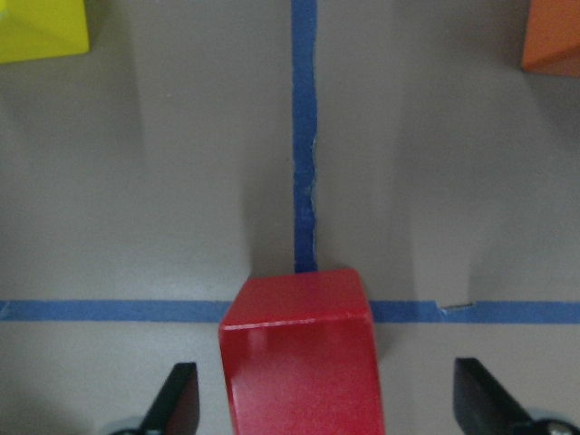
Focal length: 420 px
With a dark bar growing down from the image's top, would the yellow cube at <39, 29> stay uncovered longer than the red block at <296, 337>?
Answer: No
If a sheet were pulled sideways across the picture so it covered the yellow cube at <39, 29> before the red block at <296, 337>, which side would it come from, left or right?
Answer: Left
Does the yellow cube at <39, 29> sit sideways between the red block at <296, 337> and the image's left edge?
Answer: Yes
